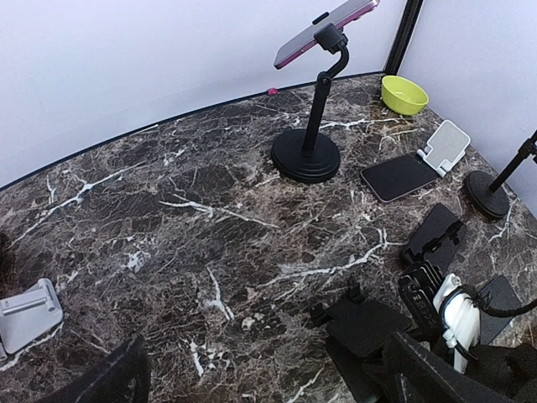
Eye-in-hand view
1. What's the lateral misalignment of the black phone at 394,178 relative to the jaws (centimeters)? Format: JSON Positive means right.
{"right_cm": 21.4}
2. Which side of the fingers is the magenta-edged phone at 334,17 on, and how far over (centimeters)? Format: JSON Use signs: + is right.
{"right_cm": 8.0}
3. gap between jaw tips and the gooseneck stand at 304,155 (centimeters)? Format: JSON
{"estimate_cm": 37.3}
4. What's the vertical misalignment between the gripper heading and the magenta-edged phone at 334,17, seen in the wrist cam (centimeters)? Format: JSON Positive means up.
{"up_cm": 17.0}
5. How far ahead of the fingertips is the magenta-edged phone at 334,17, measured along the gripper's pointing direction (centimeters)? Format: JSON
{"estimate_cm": 28.0}
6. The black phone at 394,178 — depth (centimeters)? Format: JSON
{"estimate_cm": 43.8}
